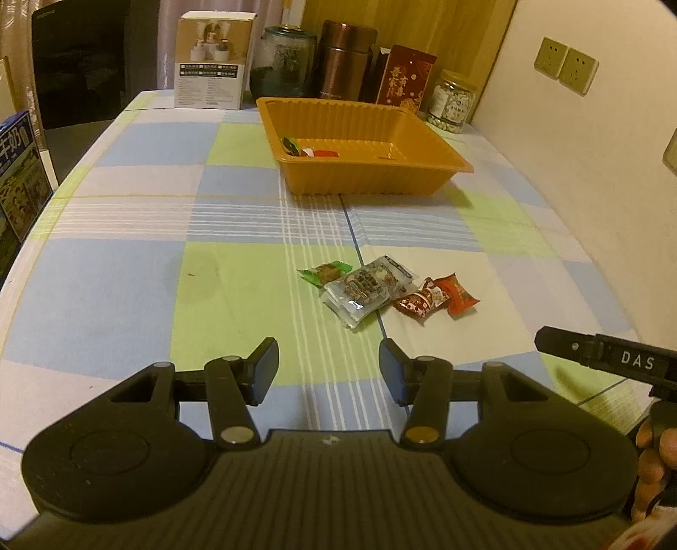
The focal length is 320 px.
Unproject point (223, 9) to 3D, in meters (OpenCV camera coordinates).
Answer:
(-0.479, -1.166, 1.002)

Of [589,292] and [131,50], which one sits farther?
[131,50]

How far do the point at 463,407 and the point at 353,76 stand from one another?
0.603 metres

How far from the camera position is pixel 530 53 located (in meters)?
0.512

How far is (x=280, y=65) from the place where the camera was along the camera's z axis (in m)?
0.502

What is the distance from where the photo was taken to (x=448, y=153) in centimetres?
42.9

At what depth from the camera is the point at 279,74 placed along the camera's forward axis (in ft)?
1.690

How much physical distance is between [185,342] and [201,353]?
0.017 metres

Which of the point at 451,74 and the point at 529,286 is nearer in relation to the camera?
the point at 529,286

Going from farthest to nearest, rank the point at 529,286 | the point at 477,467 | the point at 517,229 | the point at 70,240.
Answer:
1. the point at 517,229
2. the point at 529,286
3. the point at 70,240
4. the point at 477,467

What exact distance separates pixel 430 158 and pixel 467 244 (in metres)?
0.167

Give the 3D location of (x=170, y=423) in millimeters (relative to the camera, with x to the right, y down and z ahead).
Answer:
(-36, 35, 59)

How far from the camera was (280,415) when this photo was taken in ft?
0.672

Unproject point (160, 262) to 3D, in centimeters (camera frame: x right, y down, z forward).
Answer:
(-16.0, -0.5, 27.0)

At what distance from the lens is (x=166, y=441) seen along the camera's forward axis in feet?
0.172

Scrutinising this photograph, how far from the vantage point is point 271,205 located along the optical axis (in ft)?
1.179

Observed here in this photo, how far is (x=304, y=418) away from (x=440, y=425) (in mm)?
166

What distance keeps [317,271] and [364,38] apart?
50.5cm

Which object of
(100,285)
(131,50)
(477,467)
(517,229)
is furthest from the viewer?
(131,50)

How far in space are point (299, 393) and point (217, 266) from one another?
0.459ft

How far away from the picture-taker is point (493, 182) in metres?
0.539

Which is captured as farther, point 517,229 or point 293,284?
point 517,229

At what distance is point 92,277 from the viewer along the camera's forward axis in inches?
9.36
